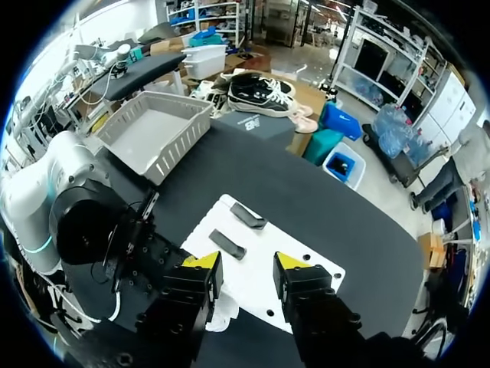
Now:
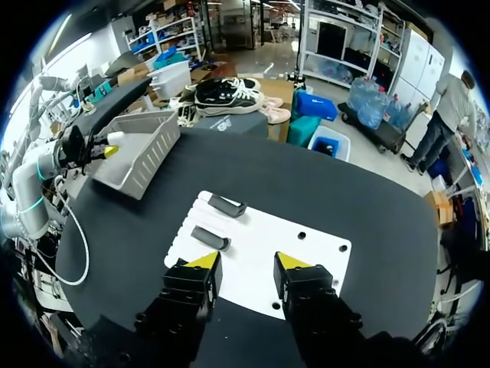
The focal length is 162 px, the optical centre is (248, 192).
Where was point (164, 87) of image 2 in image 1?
[196, 67]
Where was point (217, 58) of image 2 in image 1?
[254, 49]
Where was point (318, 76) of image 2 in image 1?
[349, 90]
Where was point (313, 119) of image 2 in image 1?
[336, 135]
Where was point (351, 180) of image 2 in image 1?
[361, 214]
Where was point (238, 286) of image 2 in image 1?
[245, 290]
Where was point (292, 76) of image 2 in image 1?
[325, 86]
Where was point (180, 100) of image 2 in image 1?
[212, 87]
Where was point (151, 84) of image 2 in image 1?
[183, 61]
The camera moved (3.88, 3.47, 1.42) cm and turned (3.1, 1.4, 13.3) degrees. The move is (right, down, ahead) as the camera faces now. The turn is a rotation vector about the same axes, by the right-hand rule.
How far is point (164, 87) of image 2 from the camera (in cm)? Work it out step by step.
Same point in image 1: (196, 67)
Lens distortion: too large to triangulate
Depth by eye ≈ 115.6 cm
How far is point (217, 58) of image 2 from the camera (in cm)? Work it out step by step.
Same point in image 1: (254, 49)
Lens distortion: too large to triangulate
Depth by eye ≈ 195.4 cm
